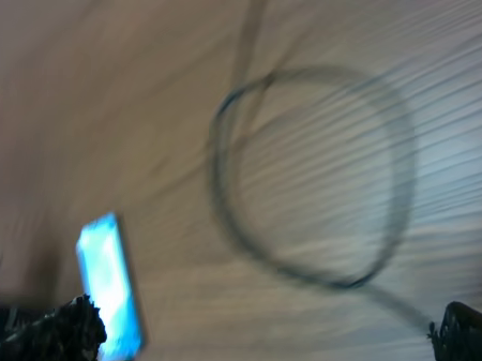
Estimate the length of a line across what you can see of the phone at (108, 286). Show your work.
Real span ≈ 16.8 cm
Edge pixels: (94, 221), (124, 359)
Span in pixels = √((124 − 94)² + (359 − 221)²) = 141 px
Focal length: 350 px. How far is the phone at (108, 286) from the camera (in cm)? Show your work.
Distance from the camera = focal length × real span ÷ span in pixels = 350 × 16.8 ÷ 141 = 41.7 cm
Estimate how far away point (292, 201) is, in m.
0.304
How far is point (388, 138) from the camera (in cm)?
26.7
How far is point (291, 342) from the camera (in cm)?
30.0
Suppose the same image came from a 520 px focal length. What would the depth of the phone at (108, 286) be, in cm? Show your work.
Distance from the camera = focal length × real span ÷ span in pixels = 520 × 16.8 ÷ 141 = 62.0 cm
